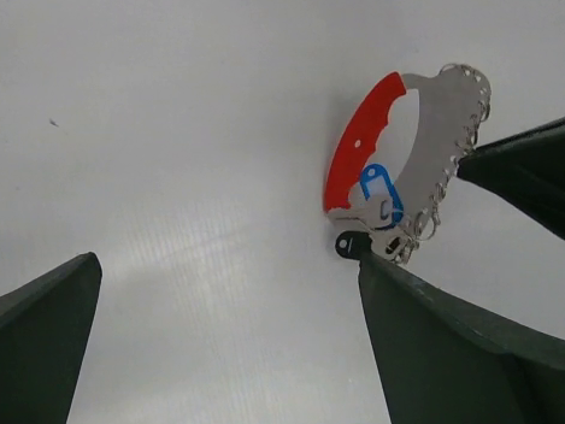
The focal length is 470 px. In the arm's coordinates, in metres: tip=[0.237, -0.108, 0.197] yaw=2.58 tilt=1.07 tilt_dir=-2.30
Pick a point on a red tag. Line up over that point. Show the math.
Red tag: at (363, 141)
Going straight down, the gripper lands at: (152, 274)
Offset right in the image ≈ 0.154 m
Offset up in the image ≈ 0.101 m
Image right, in the arm's axes = (cos(yaw), sin(yaw)) = (cos(2.58), sin(2.58)) = (-0.846, 0.533)
Image up, in the arm's axes = (-sin(yaw), cos(yaw)) = (-0.533, -0.846)
Move = offset right * image right + offset up * image up = 0.154 * (-0.846, 0.533) + 0.101 * (-0.533, -0.846) = (-0.184, -0.003) m
New position = tip + move = (0.237, -0.108) + (-0.184, -0.003) = (0.053, -0.111) m
Length of the move = sqrt((-0.184)^2 + (-0.003)^2) = 0.184 m
Already lined up (within 0.02 m)? 0.184 >= 0.02, so no
